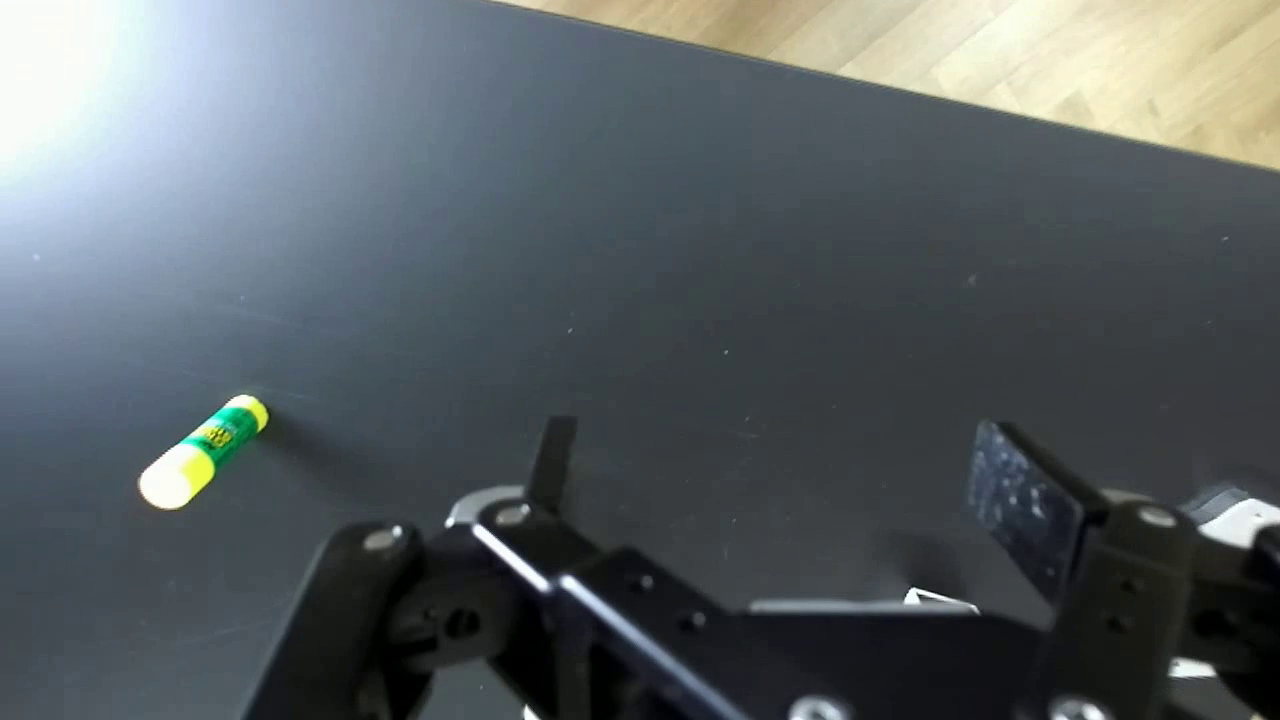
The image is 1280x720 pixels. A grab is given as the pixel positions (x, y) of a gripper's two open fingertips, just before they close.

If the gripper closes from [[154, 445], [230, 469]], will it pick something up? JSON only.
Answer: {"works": true}

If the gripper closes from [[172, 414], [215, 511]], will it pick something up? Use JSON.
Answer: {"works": true}

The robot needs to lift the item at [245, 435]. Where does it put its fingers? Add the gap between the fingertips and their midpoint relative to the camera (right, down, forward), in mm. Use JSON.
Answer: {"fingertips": [[158, 438], [222, 491]], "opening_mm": 52, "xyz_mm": [-301, 68, 487]}

